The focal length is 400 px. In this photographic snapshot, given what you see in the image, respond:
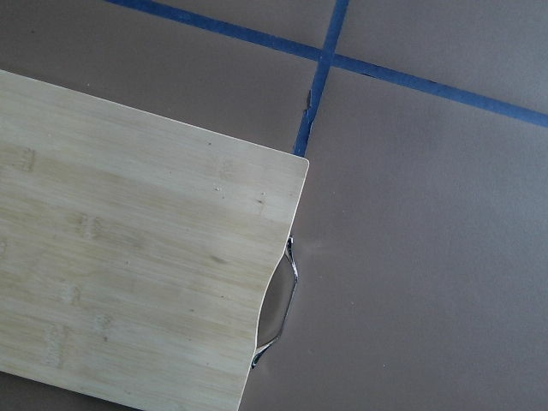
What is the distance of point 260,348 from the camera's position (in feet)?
1.113

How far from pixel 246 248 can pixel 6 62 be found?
251 millimetres

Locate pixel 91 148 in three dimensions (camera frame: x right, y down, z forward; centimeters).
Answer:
(-14.8, -4.5, 31.9)

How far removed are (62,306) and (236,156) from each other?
0.190 meters

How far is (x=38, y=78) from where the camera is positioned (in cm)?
32.6

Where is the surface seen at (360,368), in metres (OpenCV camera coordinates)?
(0.075, 0.143, 0.344)

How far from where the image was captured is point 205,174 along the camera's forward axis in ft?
1.053

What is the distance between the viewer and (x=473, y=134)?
33.2cm

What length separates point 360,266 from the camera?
338mm

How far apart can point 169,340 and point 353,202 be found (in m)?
0.192

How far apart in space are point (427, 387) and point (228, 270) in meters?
0.203

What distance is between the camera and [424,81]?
329 mm

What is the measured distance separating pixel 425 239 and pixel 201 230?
0.189 metres

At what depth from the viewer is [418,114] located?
1.085 feet

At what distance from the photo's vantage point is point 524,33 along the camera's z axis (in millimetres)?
327

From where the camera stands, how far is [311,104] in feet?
1.081

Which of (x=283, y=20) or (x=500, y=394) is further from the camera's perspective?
(x=500, y=394)

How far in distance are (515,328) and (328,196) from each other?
0.656ft

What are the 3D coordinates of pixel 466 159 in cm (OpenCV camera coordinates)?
(16.1, -3.8, 33.3)
